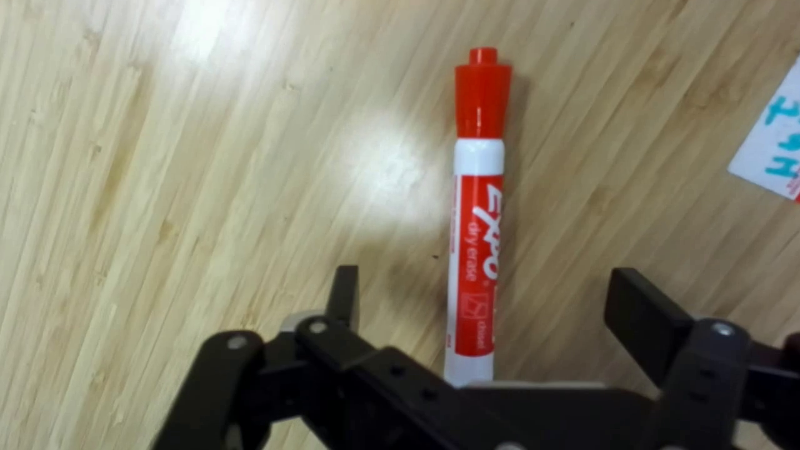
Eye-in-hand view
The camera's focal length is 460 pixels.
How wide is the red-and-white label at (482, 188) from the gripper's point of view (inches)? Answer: Around 0.5 inches
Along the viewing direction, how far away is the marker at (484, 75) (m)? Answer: Around 0.141 metres
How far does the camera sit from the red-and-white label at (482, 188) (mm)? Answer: Around 148 millimetres
